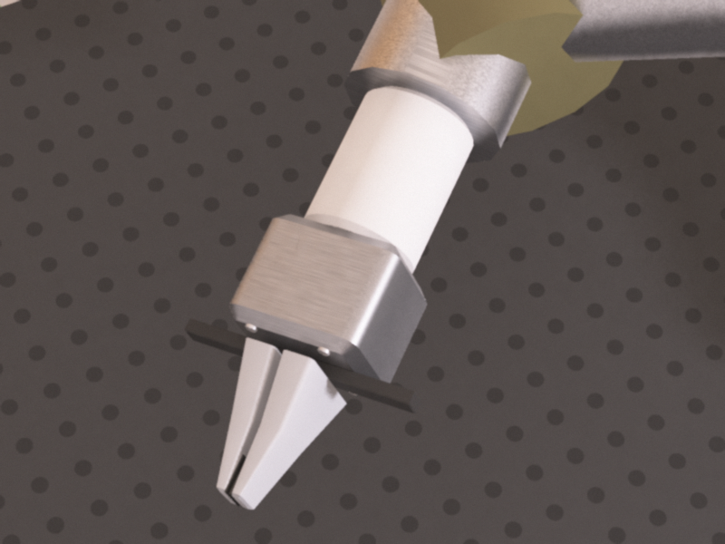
Question: I want to know how far the spot at (122, 17) is from the camera. Measure in mm. Roughly is fine.
Answer: ~1047 millimeters

Question: please estimate depth for the spot at (251, 469)
Measure in mm. Roughly is fine.
Answer: ~787 millimeters

Question: i need the depth for the spot at (367, 195)
Measure in mm. Roughly is fine.
Answer: ~812 millimeters

Question: How far does the camera sit from the spot at (416, 160)? Measure in mm. Roughly is fine.
Answer: ~820 millimeters

Question: Does the spot at (409, 31) lie beyond 1100 millimeters of the camera? Write 1 for yes and 0 for no.
Answer: 0

